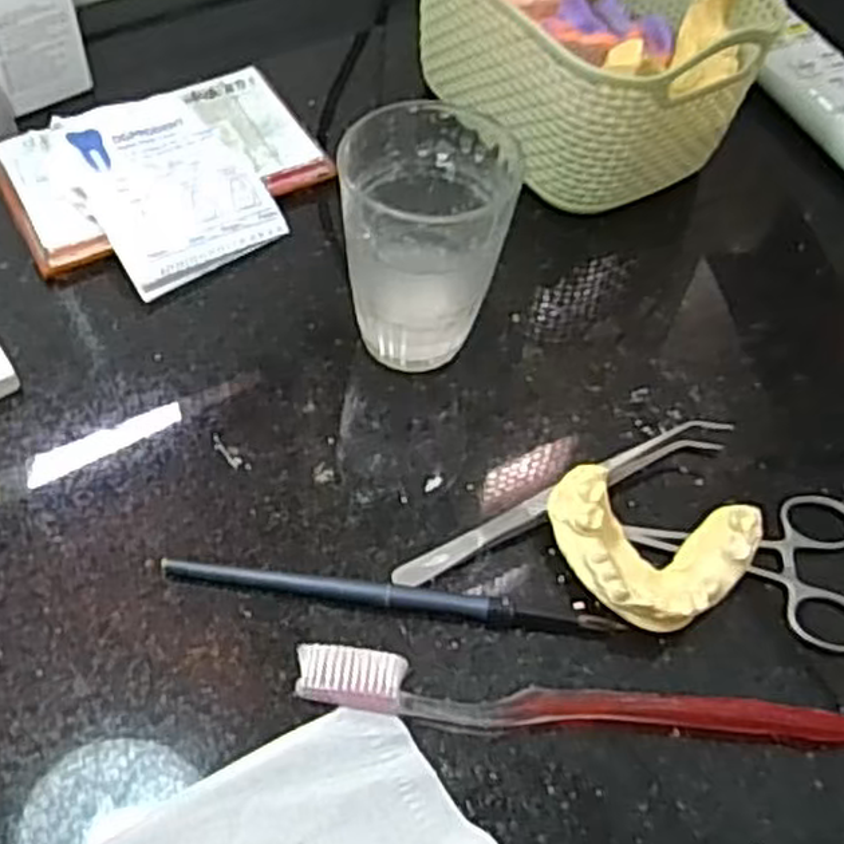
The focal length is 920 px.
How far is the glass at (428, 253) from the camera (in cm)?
37.8
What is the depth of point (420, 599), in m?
0.335
